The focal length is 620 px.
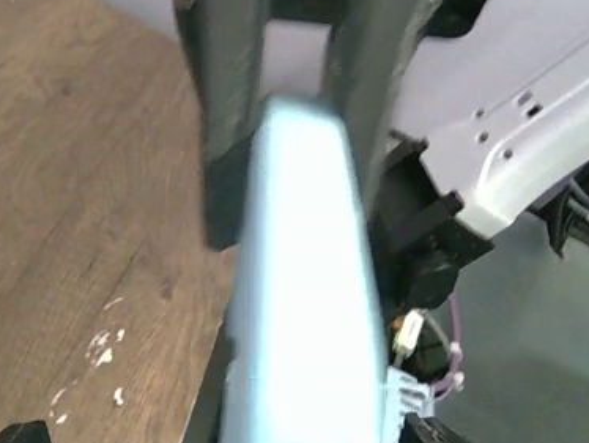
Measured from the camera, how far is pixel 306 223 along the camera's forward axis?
0.07 metres

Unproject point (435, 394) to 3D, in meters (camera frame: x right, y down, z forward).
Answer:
(0.108, 0.134, 0.490)

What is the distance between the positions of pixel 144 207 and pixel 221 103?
396mm

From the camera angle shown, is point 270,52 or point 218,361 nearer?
point 218,361

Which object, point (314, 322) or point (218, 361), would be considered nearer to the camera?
point (314, 322)

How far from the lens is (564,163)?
36.5 centimetres

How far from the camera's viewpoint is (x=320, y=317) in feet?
0.22

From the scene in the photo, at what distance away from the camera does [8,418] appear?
0.32m

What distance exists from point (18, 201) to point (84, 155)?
7.6cm

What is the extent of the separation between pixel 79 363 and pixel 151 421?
2.23 inches

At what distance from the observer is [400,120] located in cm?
73.4

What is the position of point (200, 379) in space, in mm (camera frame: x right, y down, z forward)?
(-62, 104, 400)

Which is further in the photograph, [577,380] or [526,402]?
[577,380]

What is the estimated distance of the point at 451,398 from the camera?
50.0cm

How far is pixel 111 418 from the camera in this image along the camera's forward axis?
1.150 ft

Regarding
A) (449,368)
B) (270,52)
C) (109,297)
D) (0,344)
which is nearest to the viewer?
(0,344)

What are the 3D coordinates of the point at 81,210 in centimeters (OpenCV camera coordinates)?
(-15.7, -0.8, 43.9)

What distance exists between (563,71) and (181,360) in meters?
0.28

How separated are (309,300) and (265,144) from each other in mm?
26

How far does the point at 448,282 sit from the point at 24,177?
0.30m

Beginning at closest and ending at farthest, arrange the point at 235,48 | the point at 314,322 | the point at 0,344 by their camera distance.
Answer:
the point at 314,322
the point at 235,48
the point at 0,344

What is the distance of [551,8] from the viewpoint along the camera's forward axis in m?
0.63

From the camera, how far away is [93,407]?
1.147ft
